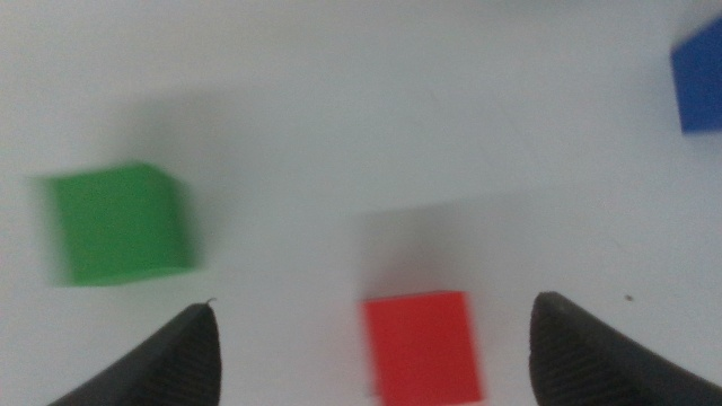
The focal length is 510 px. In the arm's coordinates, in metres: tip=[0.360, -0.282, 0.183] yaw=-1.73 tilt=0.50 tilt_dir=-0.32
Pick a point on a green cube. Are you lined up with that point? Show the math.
Green cube: pixel (114, 223)
Going straight down, the gripper lands at: (345, 296)
Error right in the picture ≈ -0.107 m
Error up in the picture ≈ 0.040 m
Picture right, in the arm's axes = (cos(yaw), sin(yaw)) = (cos(-1.73), sin(-1.73)) = (-0.159, -0.987)
Picture up, in the arm's axes = (-sin(yaw), cos(yaw)) = (0.987, -0.159)
Move = error right × picture right + error up × picture up = -0.107 × (-0.159, -0.987) + 0.040 × (0.987, -0.159) = (0.056, 0.099) m
Target = tip + move = (0.360, -0.282) + (0.056, 0.099) = (0.416, -0.183) m
Length of the move = √(0.056² + 0.099²) = 0.114 m
Lined up (within 0.02 m)? 0.114 ≥ 0.02, so no
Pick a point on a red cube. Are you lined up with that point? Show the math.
Red cube: pixel (423, 343)
Going straight down, the gripper lands at: (345, 296)
Error right in the picture ≈ 0.032 m
Error up in the picture ≈ -0.019 m
Picture right, in the arm's axes = (cos(yaw), sin(yaw)) = (cos(-1.73), sin(-1.73)) = (-0.159, -0.987)
Picture up, in the arm's axes = (-sin(yaw), cos(yaw)) = (0.987, -0.159)
Move = error right × picture right + error up × picture up = 0.032 × (-0.159, -0.987) + (-0.019) × (0.987, -0.159) = (-0.024, -0.029) m
Target = tip + move = (0.360, -0.282) + (-0.024, -0.029) = (0.336, -0.311) m
Length of the move = √((-0.024)² + (-0.029)²) = 0.038 m
Lined up (within 0.02 m)? 0.038 ≥ 0.02, so no
